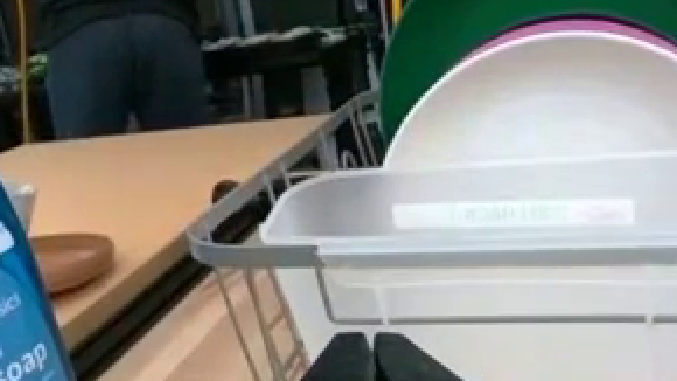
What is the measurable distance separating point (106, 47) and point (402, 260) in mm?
1584

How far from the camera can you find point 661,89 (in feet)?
1.24

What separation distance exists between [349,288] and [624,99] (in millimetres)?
176

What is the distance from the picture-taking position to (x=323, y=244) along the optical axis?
295 millimetres

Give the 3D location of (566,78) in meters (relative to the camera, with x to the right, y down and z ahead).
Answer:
(0.113, -0.055, 0.392)

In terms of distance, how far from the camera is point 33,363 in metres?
0.32

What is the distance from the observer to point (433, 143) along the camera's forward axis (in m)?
0.41

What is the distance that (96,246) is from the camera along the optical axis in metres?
0.78

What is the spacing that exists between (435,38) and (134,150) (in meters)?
0.92

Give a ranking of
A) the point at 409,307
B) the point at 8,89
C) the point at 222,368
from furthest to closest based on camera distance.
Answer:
the point at 8,89, the point at 222,368, the point at 409,307

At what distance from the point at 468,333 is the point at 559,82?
0.464 feet

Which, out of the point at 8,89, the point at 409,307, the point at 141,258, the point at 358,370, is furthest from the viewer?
the point at 8,89

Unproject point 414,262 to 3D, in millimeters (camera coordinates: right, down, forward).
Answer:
(28, 28, 289)

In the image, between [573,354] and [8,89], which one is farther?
[8,89]

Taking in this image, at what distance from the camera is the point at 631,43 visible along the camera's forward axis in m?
0.38

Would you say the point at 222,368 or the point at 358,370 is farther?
the point at 222,368

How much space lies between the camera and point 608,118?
38.9 cm

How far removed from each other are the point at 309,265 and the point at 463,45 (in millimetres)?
289

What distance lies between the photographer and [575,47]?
0.39 meters

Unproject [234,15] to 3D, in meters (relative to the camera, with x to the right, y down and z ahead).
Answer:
(-0.358, -0.592, 2.588)

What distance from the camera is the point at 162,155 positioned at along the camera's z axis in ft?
4.17

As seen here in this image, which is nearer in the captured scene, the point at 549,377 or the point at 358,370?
the point at 358,370

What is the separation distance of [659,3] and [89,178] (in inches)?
35.07
